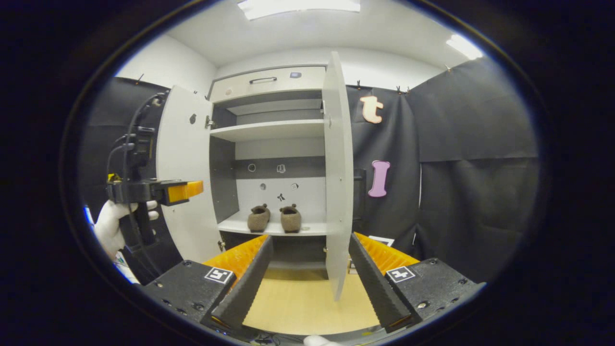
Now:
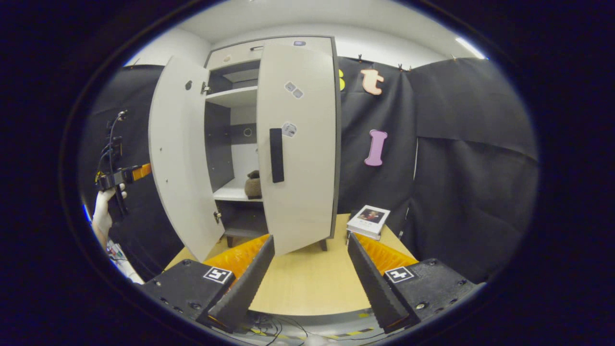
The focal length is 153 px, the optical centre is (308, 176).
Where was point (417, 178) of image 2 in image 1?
[422, 204]
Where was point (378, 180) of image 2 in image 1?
[383, 210]
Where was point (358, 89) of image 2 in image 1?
[358, 119]
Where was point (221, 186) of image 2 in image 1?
[226, 218]
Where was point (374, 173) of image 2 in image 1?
[378, 204]
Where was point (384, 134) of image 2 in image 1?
[387, 164]
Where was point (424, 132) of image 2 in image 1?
[427, 157]
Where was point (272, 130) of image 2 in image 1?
moved
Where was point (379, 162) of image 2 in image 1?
[383, 193]
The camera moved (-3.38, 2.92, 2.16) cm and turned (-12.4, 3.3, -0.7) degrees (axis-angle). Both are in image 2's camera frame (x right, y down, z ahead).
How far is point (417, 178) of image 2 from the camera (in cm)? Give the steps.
Match in image 1: (422, 204)
Lens distortion: too large to triangulate
Depth ≈ 105.3 cm
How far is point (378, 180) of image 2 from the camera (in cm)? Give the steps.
Match in image 1: (383, 210)
Lens distortion: too large to triangulate
Depth ≈ 111.3 cm
